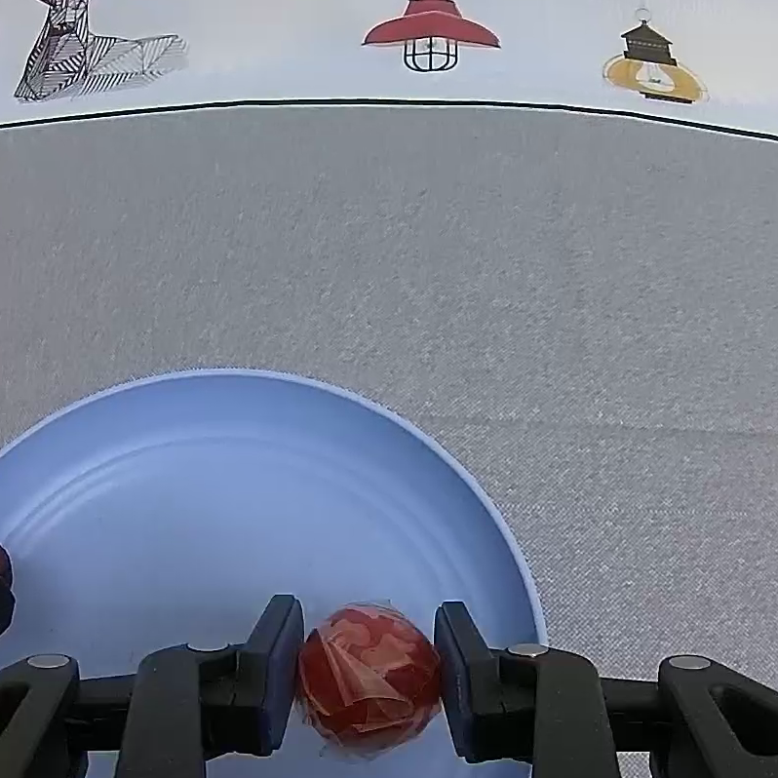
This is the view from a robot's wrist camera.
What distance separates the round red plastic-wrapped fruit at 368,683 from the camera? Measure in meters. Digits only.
0.124
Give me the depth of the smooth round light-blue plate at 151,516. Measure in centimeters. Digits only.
23.9
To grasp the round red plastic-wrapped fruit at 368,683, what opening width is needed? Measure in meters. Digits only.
0.027
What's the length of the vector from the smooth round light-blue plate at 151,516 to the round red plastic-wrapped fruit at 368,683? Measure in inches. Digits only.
5.4
